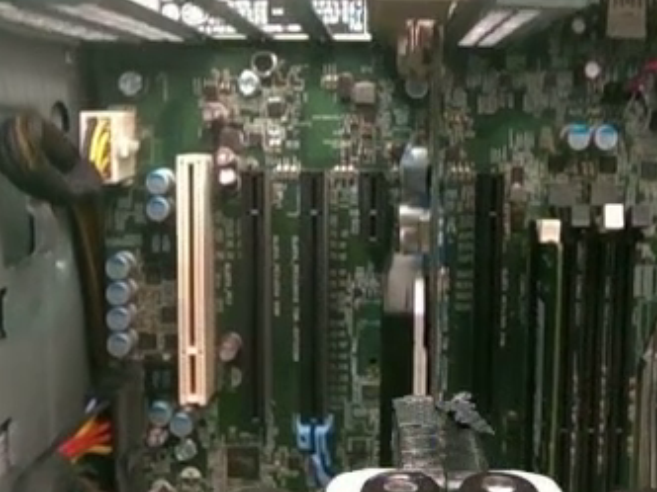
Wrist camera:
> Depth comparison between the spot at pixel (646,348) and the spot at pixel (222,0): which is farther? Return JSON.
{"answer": "spot at pixel (646,348)"}
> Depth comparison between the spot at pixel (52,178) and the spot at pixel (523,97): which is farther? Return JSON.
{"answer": "spot at pixel (523,97)"}
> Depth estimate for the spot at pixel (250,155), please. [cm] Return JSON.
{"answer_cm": 27.7}
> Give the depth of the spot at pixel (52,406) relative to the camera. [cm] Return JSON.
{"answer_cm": 26.6}
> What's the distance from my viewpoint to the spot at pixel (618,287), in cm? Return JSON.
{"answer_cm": 27.1}
